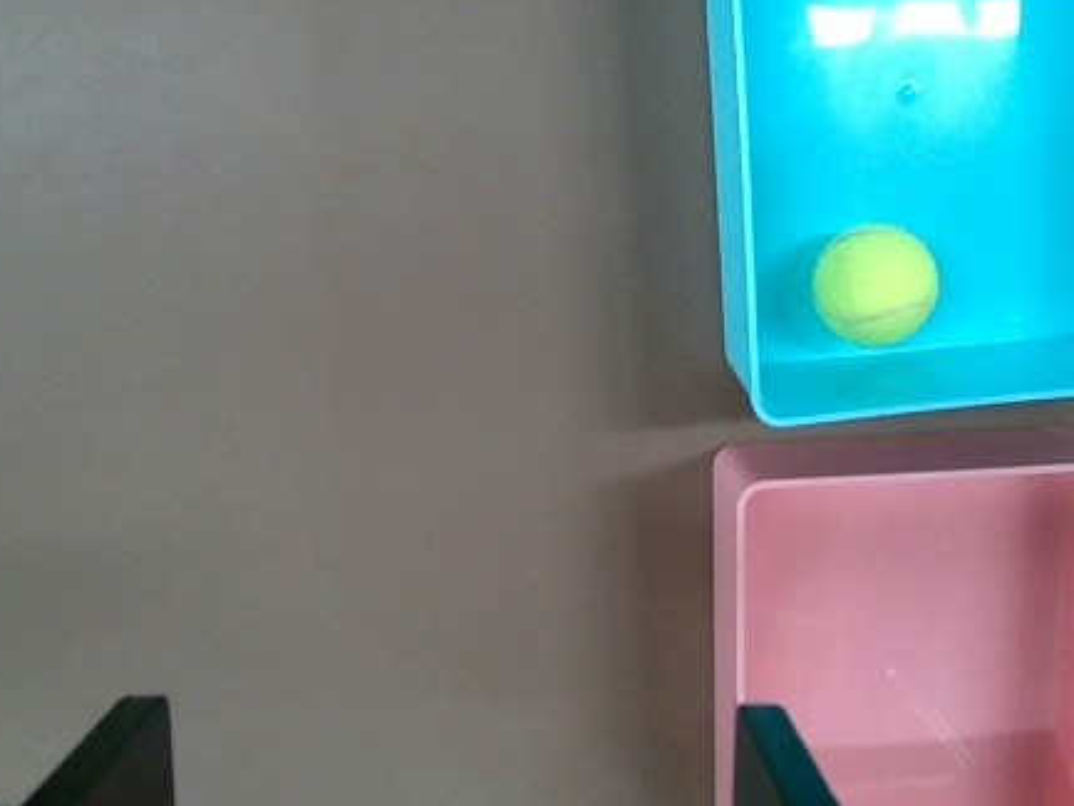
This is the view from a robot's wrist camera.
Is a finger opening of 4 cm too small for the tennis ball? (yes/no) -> Yes
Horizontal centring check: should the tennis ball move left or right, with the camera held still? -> Left
